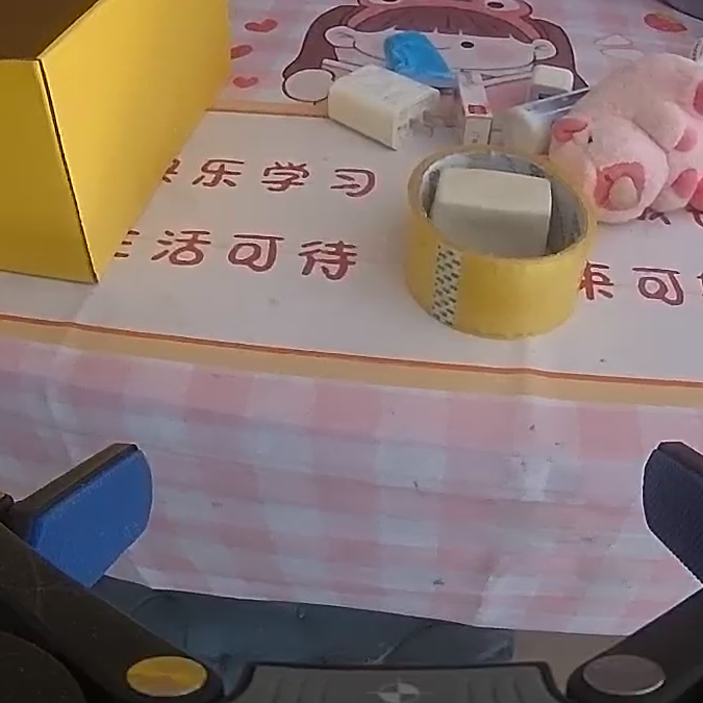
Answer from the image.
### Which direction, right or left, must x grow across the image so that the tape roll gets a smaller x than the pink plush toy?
Right

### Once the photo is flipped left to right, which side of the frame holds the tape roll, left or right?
Left

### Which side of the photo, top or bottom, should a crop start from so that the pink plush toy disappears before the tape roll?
Top

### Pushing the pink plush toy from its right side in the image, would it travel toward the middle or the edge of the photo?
The middle

